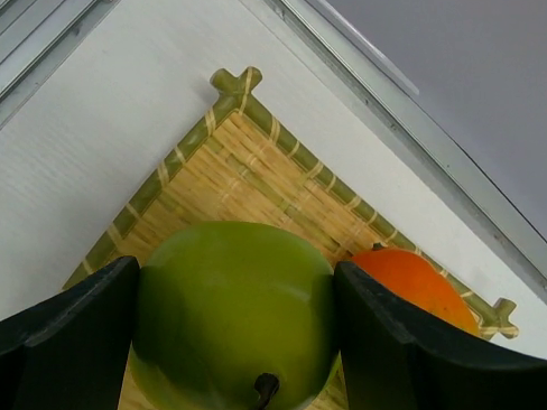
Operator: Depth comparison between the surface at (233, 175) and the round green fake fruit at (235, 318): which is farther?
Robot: the surface at (233, 175)
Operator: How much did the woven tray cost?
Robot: I can't tell the woven tray's price from the photo.
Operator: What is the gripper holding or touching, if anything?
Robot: A round green fruit
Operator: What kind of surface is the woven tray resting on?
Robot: A flat white surface
